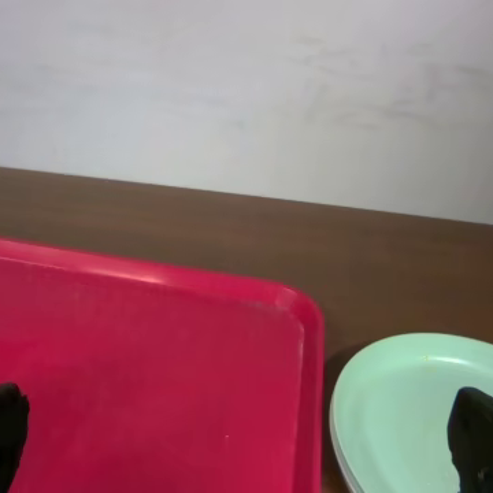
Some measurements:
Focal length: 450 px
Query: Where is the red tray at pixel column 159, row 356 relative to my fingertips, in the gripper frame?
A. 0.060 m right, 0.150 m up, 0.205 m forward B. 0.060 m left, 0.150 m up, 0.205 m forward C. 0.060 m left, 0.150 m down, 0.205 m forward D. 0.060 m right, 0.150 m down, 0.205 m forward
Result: C
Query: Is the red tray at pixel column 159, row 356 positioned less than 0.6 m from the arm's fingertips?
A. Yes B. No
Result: A
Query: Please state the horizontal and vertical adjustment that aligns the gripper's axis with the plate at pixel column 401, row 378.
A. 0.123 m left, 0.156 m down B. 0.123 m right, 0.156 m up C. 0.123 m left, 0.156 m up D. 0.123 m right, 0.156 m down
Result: D
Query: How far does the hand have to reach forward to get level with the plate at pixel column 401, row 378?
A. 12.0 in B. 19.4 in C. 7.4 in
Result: C
